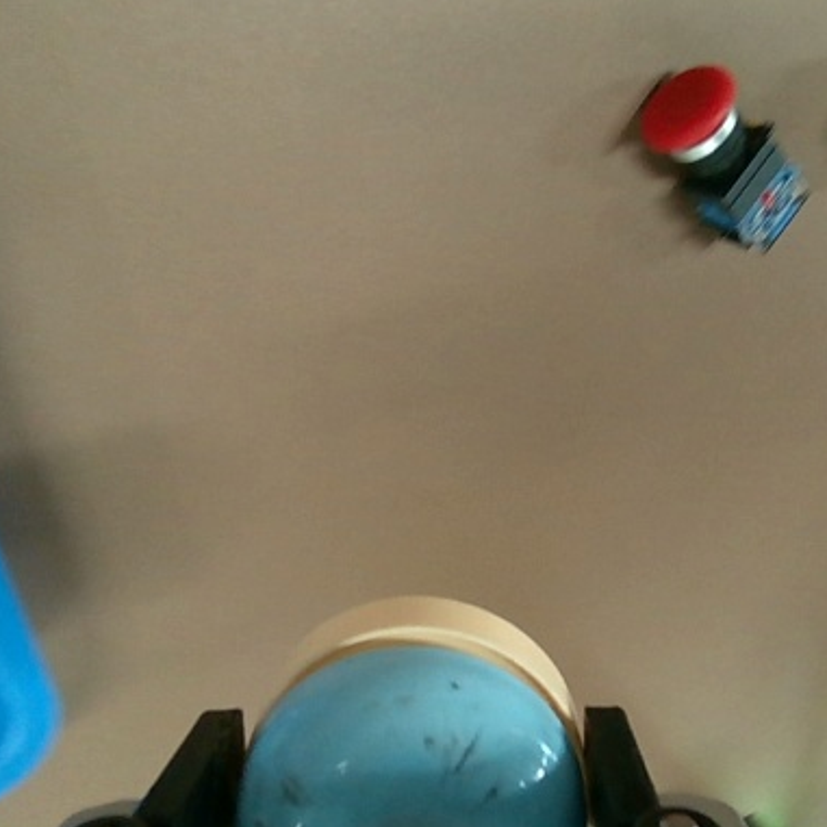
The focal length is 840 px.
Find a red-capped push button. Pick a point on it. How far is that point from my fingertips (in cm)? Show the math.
Where the fingertips would meet: pixel (411, 741), depth ≈ 16.4 cm
Red-capped push button: pixel (686, 111), depth ≈ 32.0 cm
Ahead = object depth - fingertip depth = 32.0 - 16.4 = 15.6 cm
Right of the fingertips ≈ 9.5 cm
Down from the fingertips ≈ -18.4 cm
Total distance = √(ahead² + right² + down²) = √(15.6² + 9.5² + (-18.4)²) = 25.9 cm
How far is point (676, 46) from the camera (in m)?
0.331
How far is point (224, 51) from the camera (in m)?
0.258
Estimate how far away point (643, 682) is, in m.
0.496
